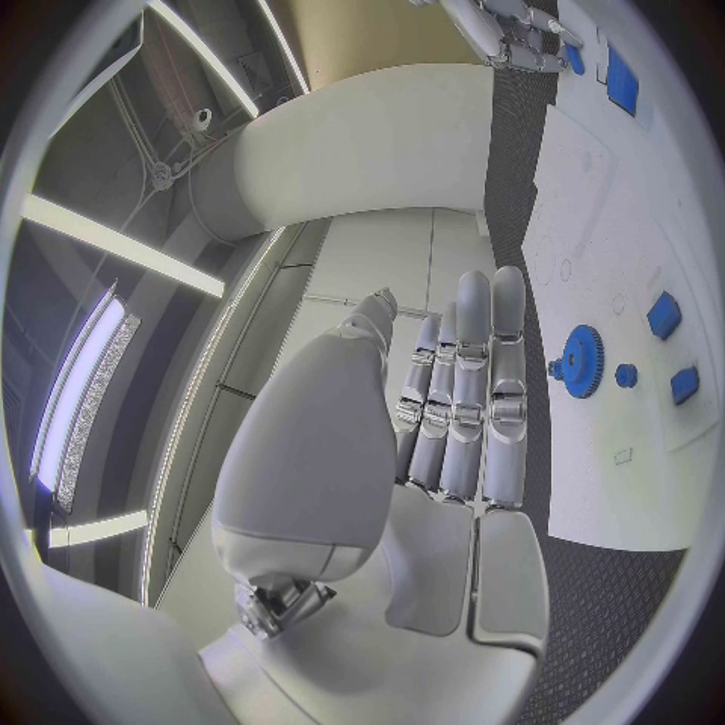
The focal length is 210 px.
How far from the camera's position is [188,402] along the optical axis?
1.22 meters

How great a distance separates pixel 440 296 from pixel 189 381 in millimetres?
1839

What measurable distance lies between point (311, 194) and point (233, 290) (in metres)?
0.96

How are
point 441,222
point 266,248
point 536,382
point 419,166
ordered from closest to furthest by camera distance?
point 536,382 → point 419,166 → point 441,222 → point 266,248

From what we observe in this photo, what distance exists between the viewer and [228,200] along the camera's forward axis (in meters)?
1.26

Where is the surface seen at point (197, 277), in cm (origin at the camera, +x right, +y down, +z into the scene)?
(-115.8, -48.1, 107.3)

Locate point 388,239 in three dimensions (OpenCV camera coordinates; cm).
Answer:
(16.2, -73.6, 139.1)

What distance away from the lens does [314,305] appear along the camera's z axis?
1.36 m

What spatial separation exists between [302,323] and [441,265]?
0.97 metres

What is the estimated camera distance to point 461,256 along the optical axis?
48.13 inches

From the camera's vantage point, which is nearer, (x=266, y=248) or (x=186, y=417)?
(x=186, y=417)

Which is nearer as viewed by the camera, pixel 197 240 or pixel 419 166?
pixel 419 166

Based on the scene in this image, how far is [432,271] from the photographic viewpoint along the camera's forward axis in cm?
123.1

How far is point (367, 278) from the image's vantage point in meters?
1.32

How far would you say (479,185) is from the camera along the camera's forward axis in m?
0.96

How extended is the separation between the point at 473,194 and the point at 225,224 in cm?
204.1

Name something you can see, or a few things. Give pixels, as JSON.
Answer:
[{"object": "gear", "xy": [579, 358]}]

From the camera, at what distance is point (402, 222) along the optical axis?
55.79 inches
